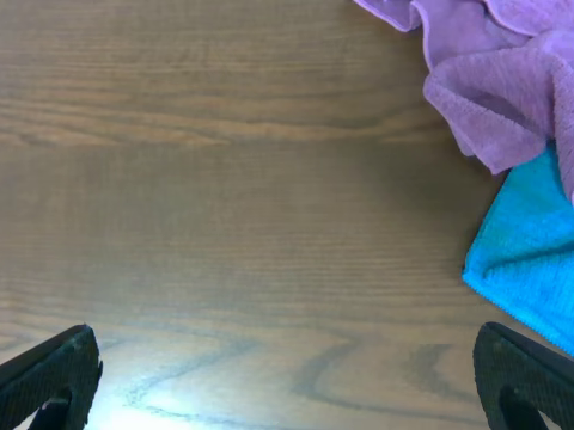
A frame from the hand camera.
Distance from camera: which is greater, the spot at (477, 108) or the spot at (91, 112)?
Answer: the spot at (91, 112)
Work out how much farther the spot at (298, 19) lies from the camera than the spot at (496, 204) does. Use cm. Roughly is fine.
Answer: 6 cm
Who is nearer to the camera, the spot at (394, 256) or the spot at (49, 75)?
Answer: the spot at (394, 256)
Depth estimate for the spot at (328, 195), please. Use cm. Roughly is fine.
Answer: 35 cm
Find the real distance, not the image one, between the spot at (298, 19) and the spot at (328, 195). Use cm. Roughly is fine.
Answer: 19 cm
